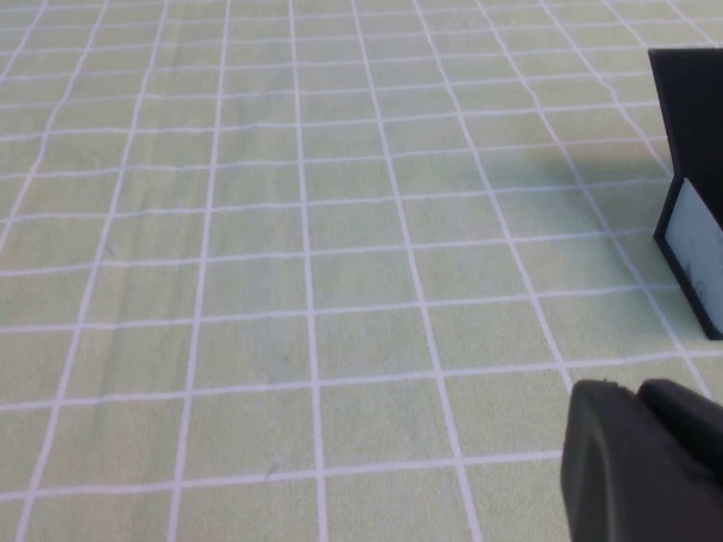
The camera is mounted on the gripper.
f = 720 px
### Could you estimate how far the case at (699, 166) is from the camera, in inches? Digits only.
12.2

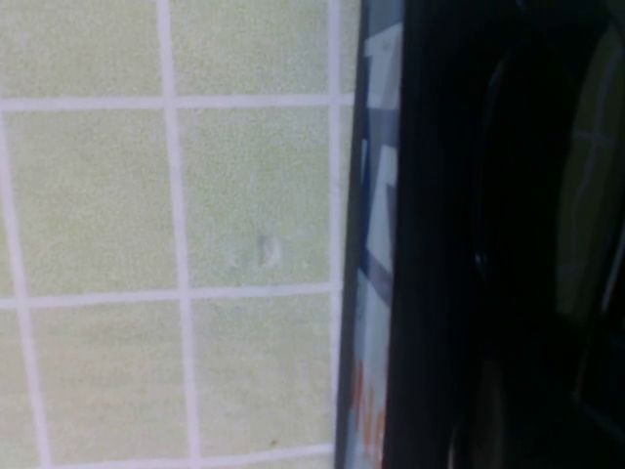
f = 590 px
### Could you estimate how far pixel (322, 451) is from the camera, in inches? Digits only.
6.3

